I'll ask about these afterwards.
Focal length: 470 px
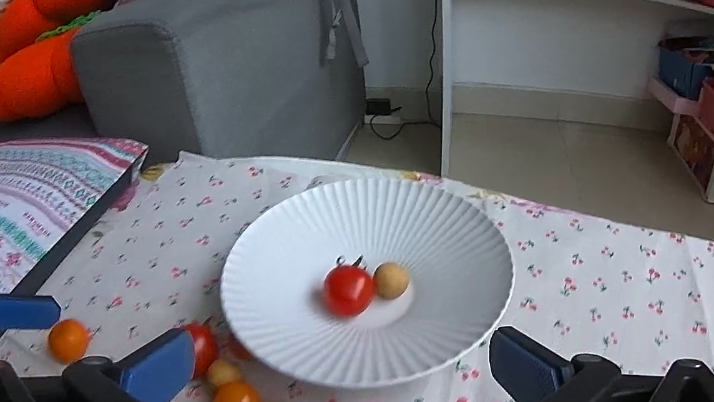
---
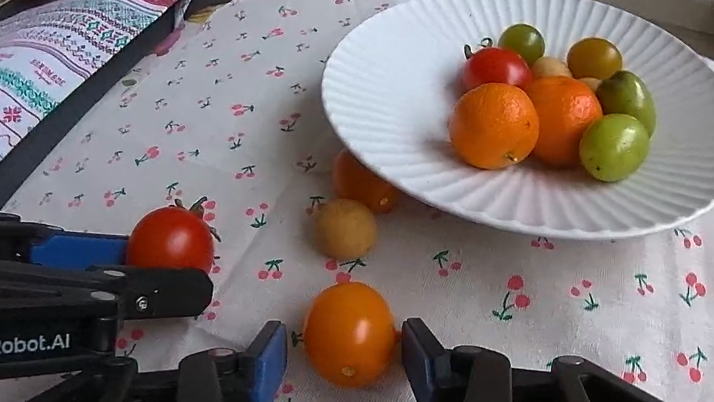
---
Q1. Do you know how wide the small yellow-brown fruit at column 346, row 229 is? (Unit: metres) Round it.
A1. 0.03

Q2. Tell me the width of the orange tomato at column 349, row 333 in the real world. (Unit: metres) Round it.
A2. 0.03

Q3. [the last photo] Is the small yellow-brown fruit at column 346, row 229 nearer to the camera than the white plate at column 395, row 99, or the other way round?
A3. small yellow-brown fruit

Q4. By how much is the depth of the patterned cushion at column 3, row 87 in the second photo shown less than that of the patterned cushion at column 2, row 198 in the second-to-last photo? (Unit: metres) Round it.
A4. 0.15

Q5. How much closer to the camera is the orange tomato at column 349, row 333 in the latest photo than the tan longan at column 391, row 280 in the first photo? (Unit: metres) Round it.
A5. 0.21

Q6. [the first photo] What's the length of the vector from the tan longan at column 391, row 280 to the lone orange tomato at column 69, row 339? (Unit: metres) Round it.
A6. 0.26

